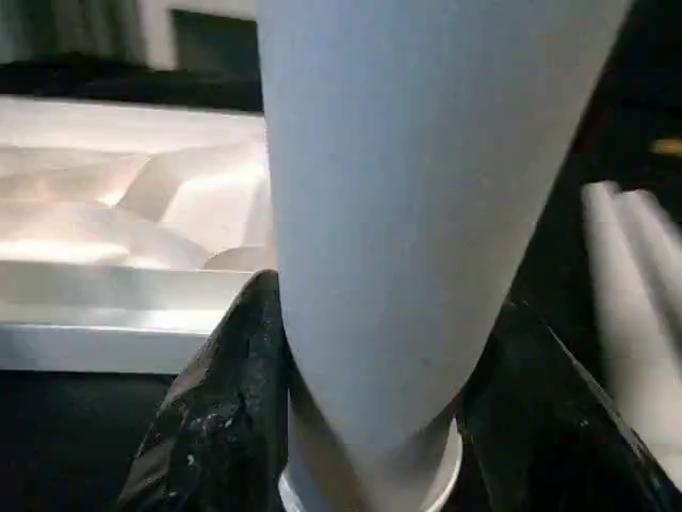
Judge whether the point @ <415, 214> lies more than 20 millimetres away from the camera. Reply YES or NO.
YES.

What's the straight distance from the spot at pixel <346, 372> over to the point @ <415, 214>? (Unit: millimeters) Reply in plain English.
Roughly 30 millimetres in a straight line.

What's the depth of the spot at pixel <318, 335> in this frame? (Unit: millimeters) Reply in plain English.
Its depth is about 65 millimetres.

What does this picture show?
A close-up of a large, smooth, pale tapering object between black gripper fingers, with a shiny pale tray-like item on the left and blurry white, elongated shapes on the right against a dark background.

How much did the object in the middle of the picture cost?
Can't tell from the photo.

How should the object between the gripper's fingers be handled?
Keep a steady, gentle grip on both sides so it doesn't slip or get squashed.

